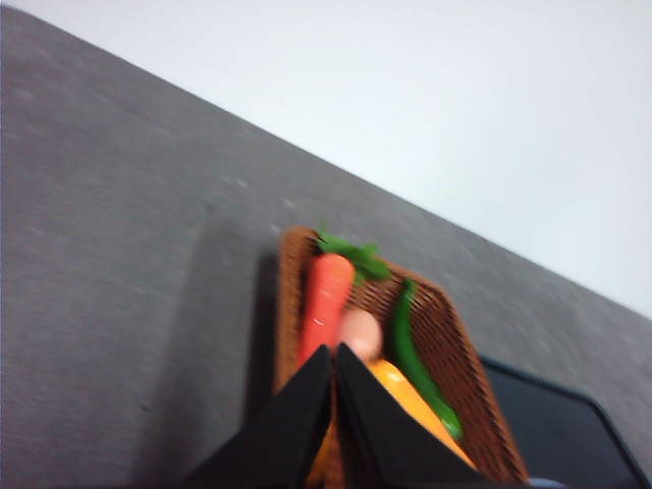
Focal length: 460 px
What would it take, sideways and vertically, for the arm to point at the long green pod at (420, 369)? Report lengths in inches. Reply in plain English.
You point straight at the long green pod at (420, 369) after moving 2.9 inches to the right and 6.7 inches down.
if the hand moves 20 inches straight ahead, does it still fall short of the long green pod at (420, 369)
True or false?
false
